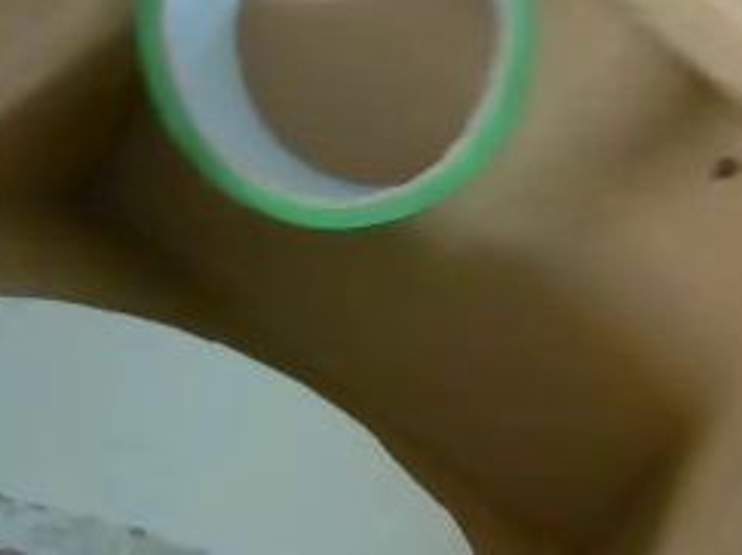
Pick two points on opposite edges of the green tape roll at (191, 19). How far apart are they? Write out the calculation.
Actual size ≈ 9.0 cm
Edge pixels: (139, 24), (538, 24)
Apparent size = 538 - 139 = 399 px
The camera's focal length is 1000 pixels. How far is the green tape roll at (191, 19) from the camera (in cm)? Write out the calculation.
Depth = focal length × actual size / apparent size = 1000 × 9.0 / 399 = 22.6 cm
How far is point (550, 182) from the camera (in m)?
0.277
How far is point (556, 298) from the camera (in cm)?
28.5
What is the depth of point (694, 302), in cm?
28.2
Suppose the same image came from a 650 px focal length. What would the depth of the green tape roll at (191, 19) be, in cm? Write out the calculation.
Depth = focal length × actual size / apparent size = 650 × 9.0 / 399 = 14.7 cm
